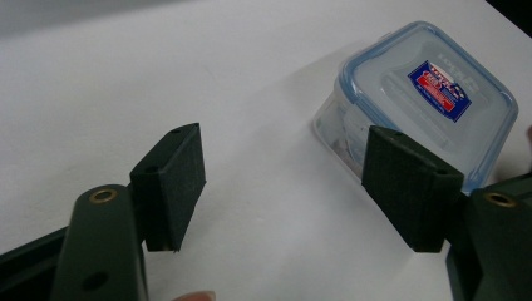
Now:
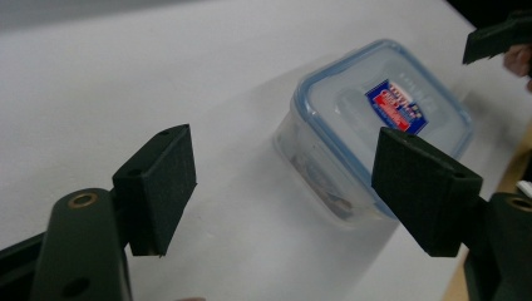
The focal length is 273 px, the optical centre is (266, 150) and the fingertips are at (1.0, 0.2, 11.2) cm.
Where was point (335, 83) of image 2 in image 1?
[378, 65]
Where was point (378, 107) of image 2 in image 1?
[421, 87]
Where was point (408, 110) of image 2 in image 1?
[451, 91]
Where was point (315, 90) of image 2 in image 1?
[360, 72]
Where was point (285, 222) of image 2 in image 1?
[330, 207]
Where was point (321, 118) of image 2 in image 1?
[369, 99]
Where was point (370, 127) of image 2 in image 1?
[417, 107]
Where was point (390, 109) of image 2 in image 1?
[434, 90]
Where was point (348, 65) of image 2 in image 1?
[387, 48]
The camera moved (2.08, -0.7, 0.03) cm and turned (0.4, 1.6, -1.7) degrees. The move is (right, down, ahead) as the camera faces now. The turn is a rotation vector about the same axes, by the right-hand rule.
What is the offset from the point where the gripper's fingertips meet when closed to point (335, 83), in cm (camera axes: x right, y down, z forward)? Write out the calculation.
Match in image 1: (378, 65)
Lens distortion: small
Without the rotation = (378, 65) rotated by (-0.4, -1.6, 1.7) degrees = (371, 71)
Disparity in x = 371 - 335 = 36 px
Pixels from centre = 371 - 266 = 105 px
Depth = (focal length · move right - pixels from centre · move ahead) / disparity = (273 · 2.08 - 105 · 0.03) / 36 = (567.84 - 3.15) / 36 = 564.69 / 36 = 15.7 cm
Right of the camera = (x - centre x) · depth / focal length = (335 - 266) · 15.7 / 273 = 4.0 cm
Down from the camera = (y - centre y) · depth / focal length = (83 - 150) · 15.7 / 273 = -3.9 cm
From the fingertips = (right, down, depth) - fingertips = (4.0, -3.9, 15.7) - (1.0, 0.2, 11.2) = (3.0, -4.1, 4.5) cm
Would the fingertips close on that exact spot? no
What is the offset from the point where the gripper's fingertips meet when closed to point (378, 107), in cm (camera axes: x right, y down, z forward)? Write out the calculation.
Match in image 1: (421, 87)
Lens distortion: small
Without the rotation = (421, 87) rotated by (-0.4, -1.6, 1.7) degrees = (413, 94)
Disparity in x = 413 - 378 = 35 px
Pixels from centre = 413 - 266 = 147 px
Depth = (focal length · move right - pixels from centre · move ahead) / disparity = (273 · 2.08 - 147 · 0.03) / 35 = (567.84 - 4.41) / 35 = 563.43 / 35 = 16.1 cm
Right of the camera = (x - centre x) · depth / focal length = (378 - 266) · 16.1 / 273 = 6.6 cm
Down from the camera = (y - centre y) · depth / focal length = (107 - 150) · 16.1 / 273 = -2.5 cm
From the fingertips = (right, down, depth) - fingertips = (6.6, -2.5, 16.1) - (1.0, 0.2, 11.2) = (5.6, -2.7, 4.9) cm
Would the fingertips close on that exact spot? no
